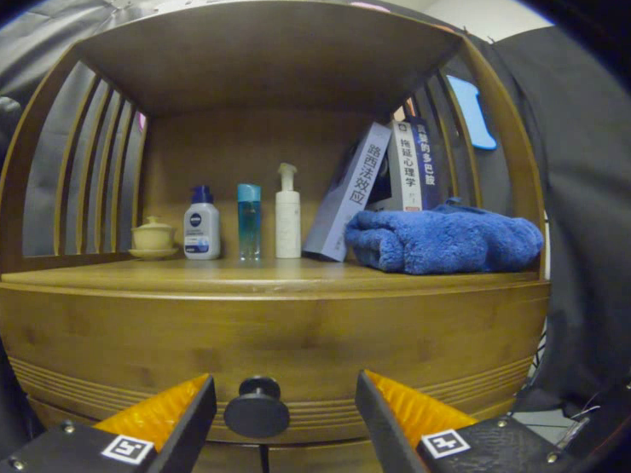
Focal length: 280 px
Depth of point (461, 369) from the viewer? I need it in centimetres. Reply in plain English. Point (461, 369) has a depth from the camera of 17.8 cm.
Which has the larger distance to the camera, point (148, 180) or point (95, 241)? Reply in plain English. Checking point (148, 180) against point (95, 241), the farther from the camera turns out to be point (148, 180).
How long would a straight line from point (341, 449) to point (338, 472) be? I need it in centimetres. Reply in plain English. The distance from point (341, 449) to point (338, 472) is 3.5 cm.
What's the camera depth reading for point (152, 163)? I need it in centimetres. Reply in plain English. The distance between the lens and point (152, 163) is 50.2 cm.
